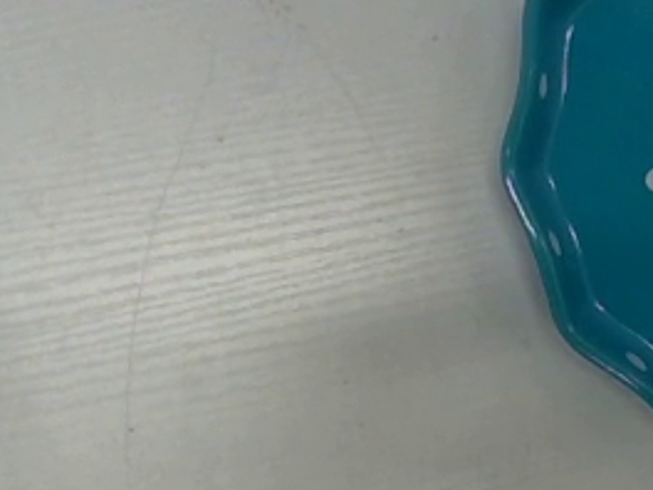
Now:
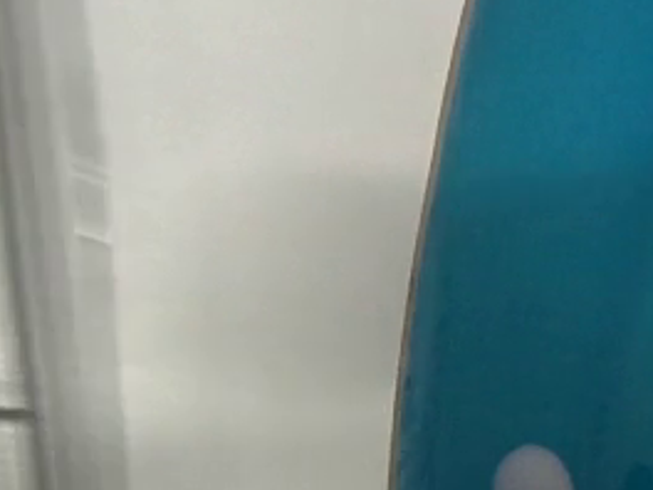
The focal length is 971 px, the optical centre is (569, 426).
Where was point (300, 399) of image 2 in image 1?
[57, 217]
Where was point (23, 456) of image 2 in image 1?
out of view
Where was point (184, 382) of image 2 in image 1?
out of view
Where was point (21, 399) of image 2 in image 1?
out of view
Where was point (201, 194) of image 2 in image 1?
out of view
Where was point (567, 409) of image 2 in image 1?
moved
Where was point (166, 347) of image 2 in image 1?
out of view
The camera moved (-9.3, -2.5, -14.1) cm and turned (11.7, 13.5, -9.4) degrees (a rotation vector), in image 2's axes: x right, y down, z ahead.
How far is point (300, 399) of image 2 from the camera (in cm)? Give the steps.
Same point in image 1: (57, 217)
Lens distortion: small
Without the rotation = (57, 217) rotated by (-11.7, -13.5, 9.4) degrees = (-224, 290)
Parallax in x = -224 − 300 = -524 px
Pixels from centre = -224 − 569 = -793 px
Depth = (focal length × move right − pixels from centre × move ahead) / parallax = (971 × (-9.3) − (-793) × (-14.1)) / (-524) = (-9030.3 − 11181.3) / (-524) = -20211.6 / (-524) = 38.6 cm
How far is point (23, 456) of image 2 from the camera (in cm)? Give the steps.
Same point in image 1: out of view, so can't triangulate
Depth ≈ 34.2 cm
